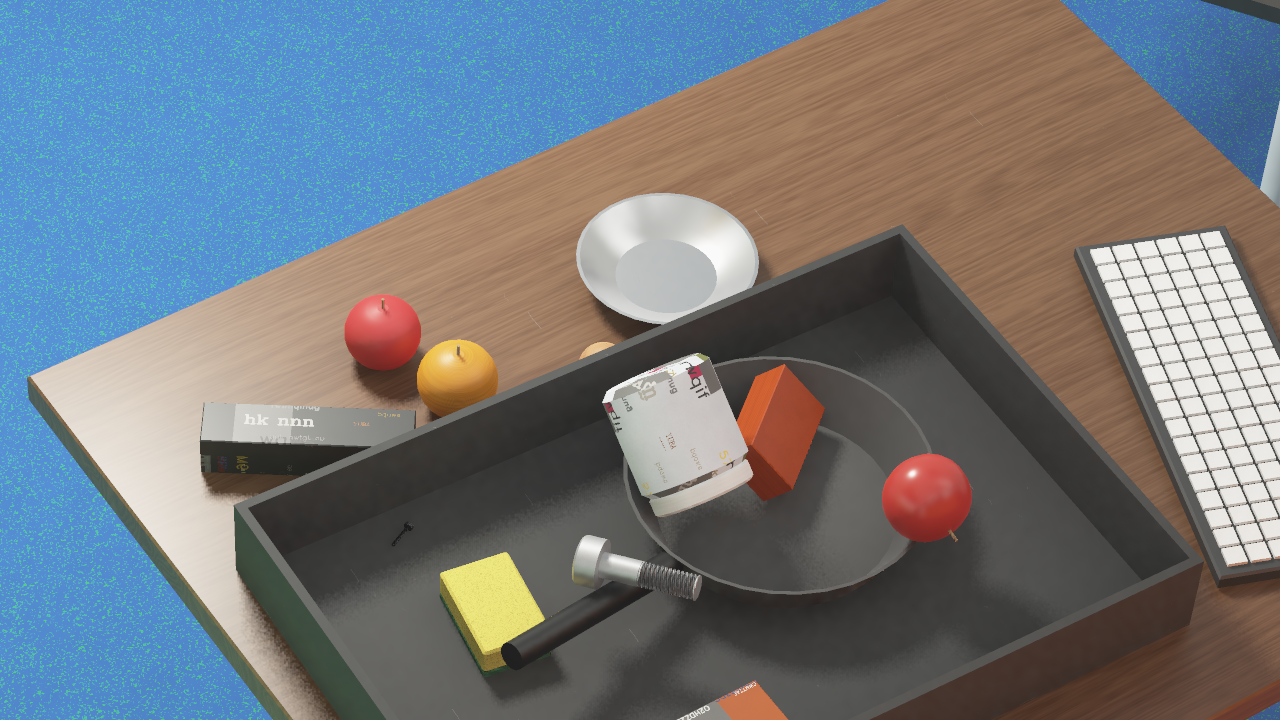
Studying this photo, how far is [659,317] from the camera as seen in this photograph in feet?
10.962

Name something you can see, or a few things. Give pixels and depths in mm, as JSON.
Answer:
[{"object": "sponge", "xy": [489, 608], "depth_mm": 3104}, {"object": "bolt", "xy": [628, 571], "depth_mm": 3070}]

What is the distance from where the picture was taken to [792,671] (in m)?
3.114

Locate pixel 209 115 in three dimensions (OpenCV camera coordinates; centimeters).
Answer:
(-44.7, -25.4, 434.8)

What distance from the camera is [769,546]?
3190mm

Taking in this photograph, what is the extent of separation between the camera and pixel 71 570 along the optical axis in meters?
3.928

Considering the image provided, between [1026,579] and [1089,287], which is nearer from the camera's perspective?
[1026,579]

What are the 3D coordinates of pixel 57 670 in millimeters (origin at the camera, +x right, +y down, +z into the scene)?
(-535, 285, 3847)

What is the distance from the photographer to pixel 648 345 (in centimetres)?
324.2

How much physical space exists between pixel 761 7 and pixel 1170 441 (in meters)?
1.335

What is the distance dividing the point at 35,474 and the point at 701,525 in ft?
3.343

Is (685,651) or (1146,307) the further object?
(1146,307)

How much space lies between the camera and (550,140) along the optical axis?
4348 mm

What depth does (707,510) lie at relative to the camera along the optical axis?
321.1 cm

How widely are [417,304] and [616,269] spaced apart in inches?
6.48

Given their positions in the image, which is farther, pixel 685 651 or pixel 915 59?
pixel 915 59

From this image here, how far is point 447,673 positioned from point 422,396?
25.6 centimetres

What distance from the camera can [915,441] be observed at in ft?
10.573
